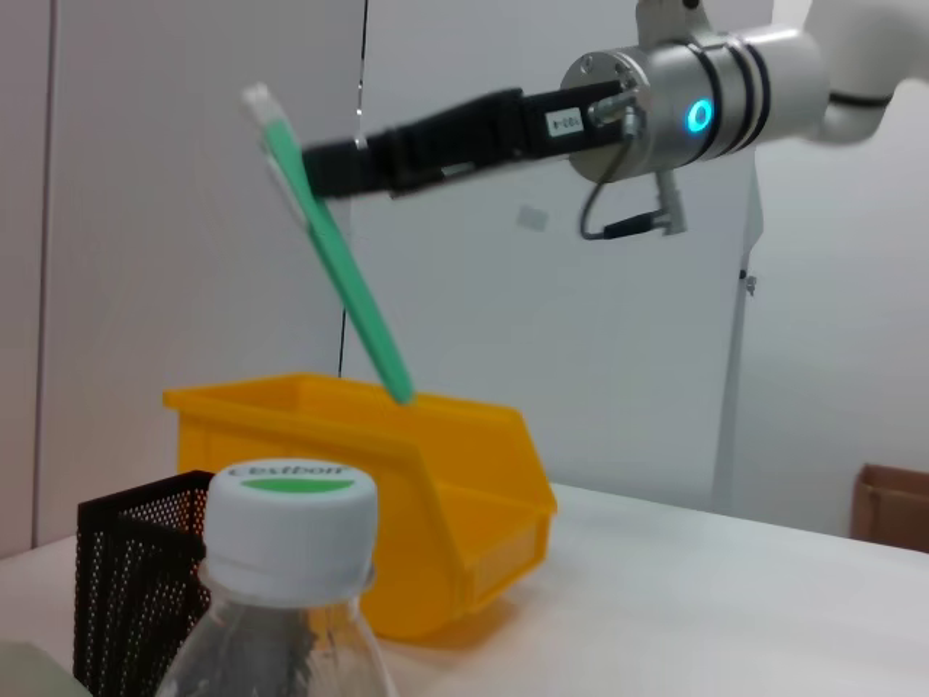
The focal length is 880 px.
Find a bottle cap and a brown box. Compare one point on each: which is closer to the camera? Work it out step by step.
Bottle cap: pixel (288, 523), depth ≈ 15.3 cm
Brown box: pixel (891, 497), depth ≈ 210.7 cm
Comparison: 15.3 < 210.7
Closer to the camera: bottle cap
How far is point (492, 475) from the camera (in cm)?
59.0
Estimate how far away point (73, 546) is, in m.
0.606
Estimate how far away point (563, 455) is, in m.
0.891
